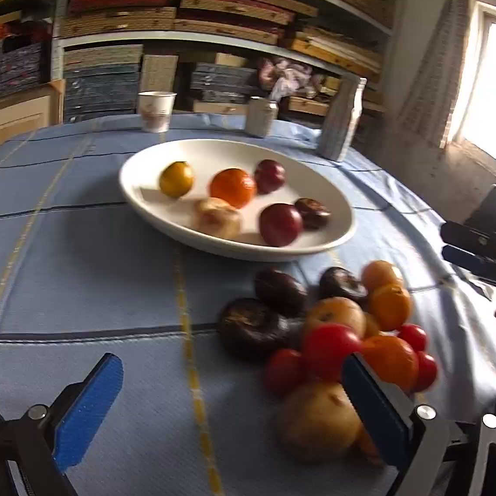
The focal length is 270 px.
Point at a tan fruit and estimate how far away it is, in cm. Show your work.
Pixel: (217, 218)
Endpoints: (197, 212), (242, 224)
Size in pixels = sqrt((242 - 197)^2 + (224 - 212)^2) = 47 px
True size: about 3.7 cm
Distance = focal length * true size / size in pixels = 270 * 3.7 / 47 = 21.3 cm
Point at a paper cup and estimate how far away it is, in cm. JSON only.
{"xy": [156, 111], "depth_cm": 43.6}
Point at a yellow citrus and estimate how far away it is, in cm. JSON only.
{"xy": [175, 179], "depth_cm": 24.6}
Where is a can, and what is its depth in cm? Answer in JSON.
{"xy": [260, 117], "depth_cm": 49.8}
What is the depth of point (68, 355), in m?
0.142
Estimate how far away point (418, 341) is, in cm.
16.6
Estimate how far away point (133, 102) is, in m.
1.061
